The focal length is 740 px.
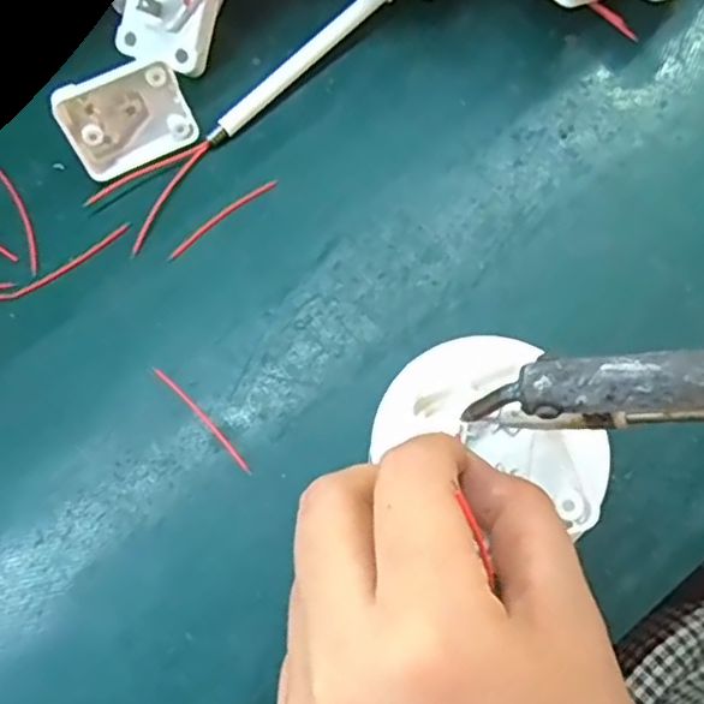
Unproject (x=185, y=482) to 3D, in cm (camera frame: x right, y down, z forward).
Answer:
(-6.2, 4.8, 27.4)

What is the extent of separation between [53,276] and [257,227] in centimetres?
8.4

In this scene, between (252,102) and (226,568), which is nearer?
(226,568)

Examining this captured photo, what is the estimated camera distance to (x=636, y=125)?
1.025 ft

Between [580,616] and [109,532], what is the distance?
17.4 centimetres

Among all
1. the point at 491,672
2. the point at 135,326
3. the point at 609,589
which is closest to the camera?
the point at 491,672

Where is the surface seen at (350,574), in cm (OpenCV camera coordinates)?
(0.0, 4.5, 15.1)

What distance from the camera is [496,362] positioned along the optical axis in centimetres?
21.1

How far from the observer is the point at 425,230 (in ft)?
0.989

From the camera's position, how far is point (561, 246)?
29.7 centimetres

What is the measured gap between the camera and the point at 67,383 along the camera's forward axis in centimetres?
28.8

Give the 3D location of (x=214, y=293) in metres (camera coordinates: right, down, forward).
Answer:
(-0.055, -0.023, 0.295)

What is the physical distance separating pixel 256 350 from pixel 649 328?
0.153 meters

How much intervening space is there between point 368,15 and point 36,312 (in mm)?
188

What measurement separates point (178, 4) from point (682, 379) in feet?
0.830

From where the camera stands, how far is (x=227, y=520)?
0.884 feet

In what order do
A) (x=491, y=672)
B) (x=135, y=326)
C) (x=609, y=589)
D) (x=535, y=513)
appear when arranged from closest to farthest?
(x=491, y=672), (x=535, y=513), (x=609, y=589), (x=135, y=326)

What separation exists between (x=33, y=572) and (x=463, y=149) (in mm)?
236

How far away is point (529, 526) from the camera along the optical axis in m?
0.176

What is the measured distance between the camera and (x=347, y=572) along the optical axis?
0.152m

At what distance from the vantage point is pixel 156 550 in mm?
267

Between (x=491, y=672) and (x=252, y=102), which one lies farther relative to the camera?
(x=252, y=102)

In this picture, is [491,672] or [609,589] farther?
[609,589]
